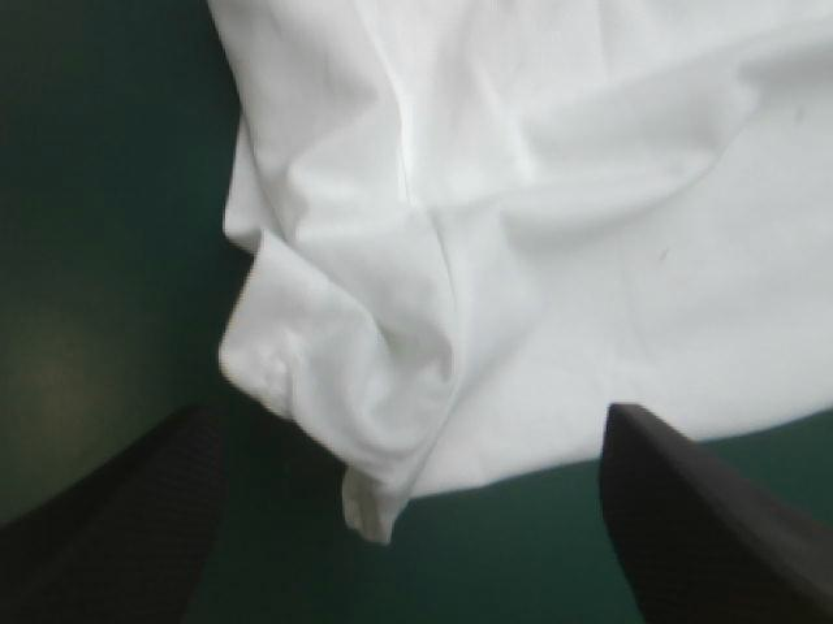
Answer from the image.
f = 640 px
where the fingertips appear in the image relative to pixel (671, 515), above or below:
above
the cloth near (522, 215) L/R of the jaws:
right
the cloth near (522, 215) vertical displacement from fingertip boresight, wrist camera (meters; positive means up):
+0.014
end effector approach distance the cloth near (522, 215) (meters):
0.117
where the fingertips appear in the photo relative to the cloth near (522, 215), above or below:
below
